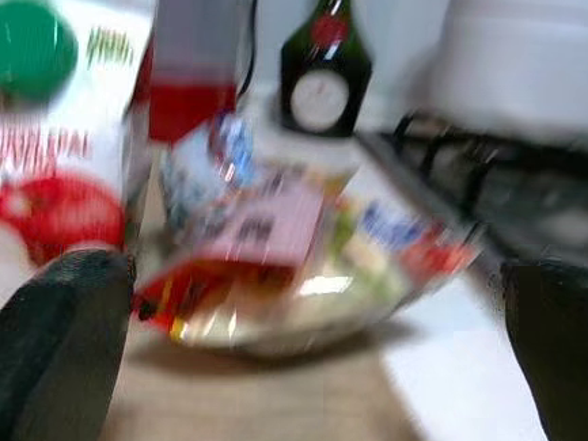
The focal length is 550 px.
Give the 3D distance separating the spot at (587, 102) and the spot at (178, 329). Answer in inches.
About 16.1 inches.
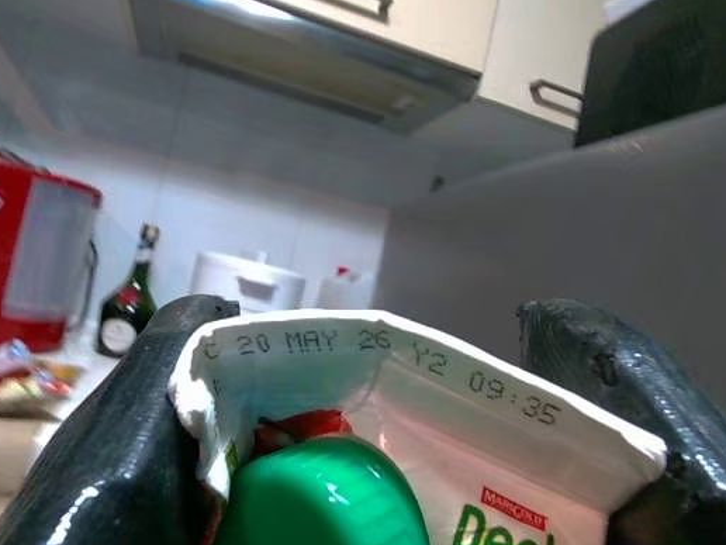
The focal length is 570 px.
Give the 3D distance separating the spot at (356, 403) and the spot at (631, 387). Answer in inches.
About 1.3 inches.
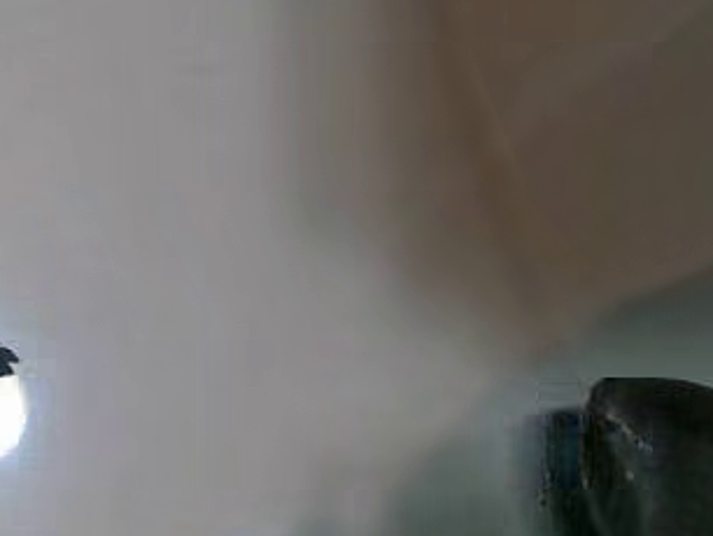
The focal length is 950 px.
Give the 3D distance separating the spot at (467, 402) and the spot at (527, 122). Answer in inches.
About 10.4 inches.
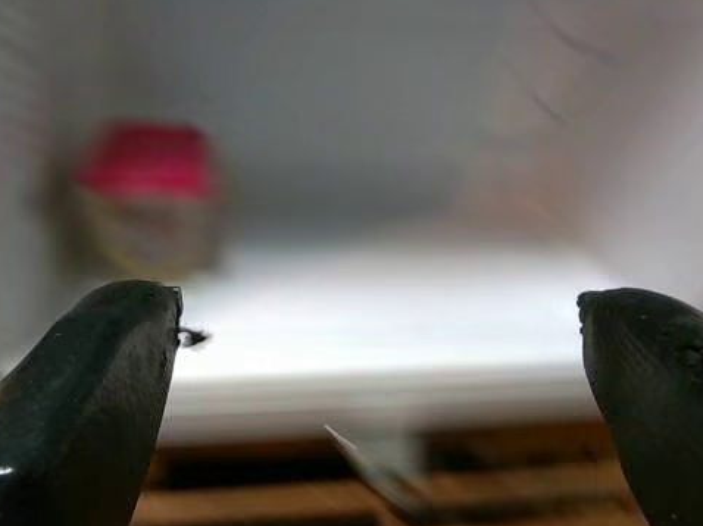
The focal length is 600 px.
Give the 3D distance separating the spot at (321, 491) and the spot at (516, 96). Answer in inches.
About 12.6 inches.
